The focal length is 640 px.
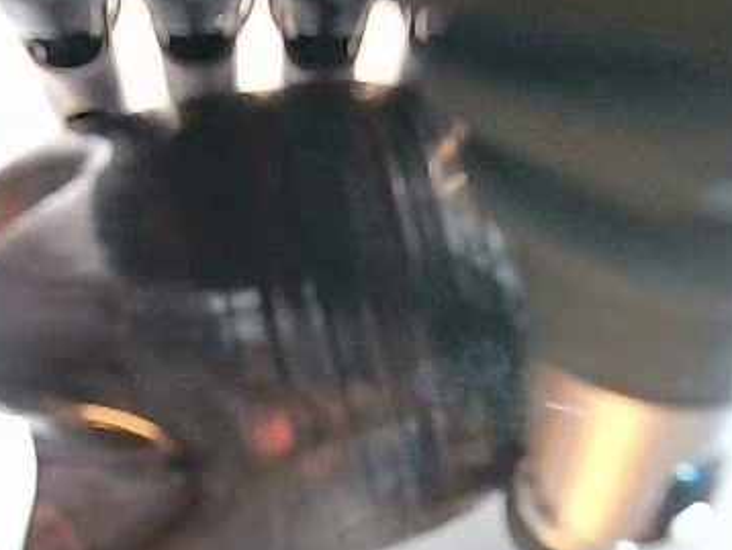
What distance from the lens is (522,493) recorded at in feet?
0.267

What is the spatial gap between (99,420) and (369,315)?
33mm

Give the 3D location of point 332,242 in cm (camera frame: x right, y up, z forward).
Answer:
(-0.4, 0.4, 7.8)

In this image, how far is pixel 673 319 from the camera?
2.21 inches

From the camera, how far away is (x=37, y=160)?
0.273ft

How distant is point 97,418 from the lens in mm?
68

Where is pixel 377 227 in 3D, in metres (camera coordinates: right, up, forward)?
(0.001, 0.005, 0.080)

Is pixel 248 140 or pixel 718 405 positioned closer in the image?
pixel 718 405

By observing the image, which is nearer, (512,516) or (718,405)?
(718,405)

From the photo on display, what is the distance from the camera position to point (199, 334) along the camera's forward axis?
71 mm

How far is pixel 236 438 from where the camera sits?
0.232 ft

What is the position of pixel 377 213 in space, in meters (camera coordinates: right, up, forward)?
(0.001, 0.007, 0.080)

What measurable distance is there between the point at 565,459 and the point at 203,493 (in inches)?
1.63

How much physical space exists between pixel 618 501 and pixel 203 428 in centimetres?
4.7

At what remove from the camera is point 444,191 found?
0.084 metres

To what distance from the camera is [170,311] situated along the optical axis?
7.1 centimetres

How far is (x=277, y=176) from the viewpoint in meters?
0.079

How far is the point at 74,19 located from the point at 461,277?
5.9 centimetres

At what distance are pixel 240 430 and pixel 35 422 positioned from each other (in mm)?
24

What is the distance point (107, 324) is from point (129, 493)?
2.0cm
